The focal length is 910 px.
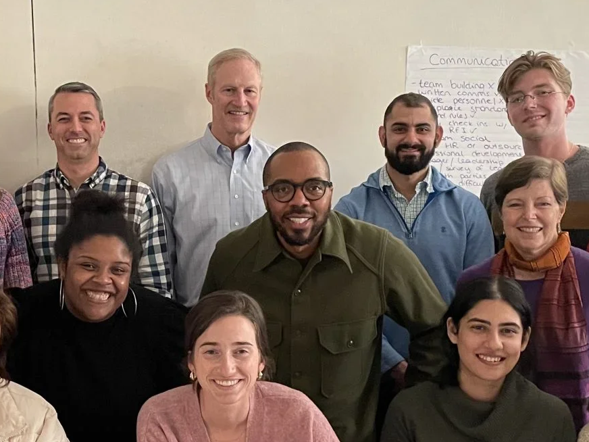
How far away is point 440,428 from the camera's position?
2.37 metres

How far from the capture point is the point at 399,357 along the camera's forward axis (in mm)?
2969

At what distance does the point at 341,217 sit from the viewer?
8.97 ft

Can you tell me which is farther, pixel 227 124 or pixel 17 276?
pixel 227 124

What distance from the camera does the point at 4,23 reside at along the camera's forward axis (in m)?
3.54

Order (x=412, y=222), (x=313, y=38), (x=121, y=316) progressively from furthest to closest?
1. (x=313, y=38)
2. (x=412, y=222)
3. (x=121, y=316)

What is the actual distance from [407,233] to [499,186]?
545mm

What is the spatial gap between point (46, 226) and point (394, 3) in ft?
5.94

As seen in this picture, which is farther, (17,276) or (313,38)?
(313,38)

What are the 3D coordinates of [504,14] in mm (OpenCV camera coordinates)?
(892, -888, 4183)

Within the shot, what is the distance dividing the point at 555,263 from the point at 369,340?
563 mm

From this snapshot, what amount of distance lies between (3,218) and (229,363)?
47.4 inches

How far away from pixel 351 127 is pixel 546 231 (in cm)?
143

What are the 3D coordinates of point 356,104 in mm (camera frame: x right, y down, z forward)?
(256, -494, 4005)

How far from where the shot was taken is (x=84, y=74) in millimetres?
3654

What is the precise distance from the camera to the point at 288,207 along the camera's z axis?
8.56 ft

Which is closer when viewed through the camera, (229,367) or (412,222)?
(229,367)

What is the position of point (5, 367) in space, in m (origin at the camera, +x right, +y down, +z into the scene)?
(-0.71, 0.36, 2.16)

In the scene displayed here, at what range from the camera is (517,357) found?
7.91ft

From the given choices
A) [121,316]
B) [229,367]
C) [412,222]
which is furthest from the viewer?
[412,222]

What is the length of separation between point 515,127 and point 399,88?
59 centimetres

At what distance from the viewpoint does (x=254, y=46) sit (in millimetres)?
3868

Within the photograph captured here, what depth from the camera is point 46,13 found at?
359cm
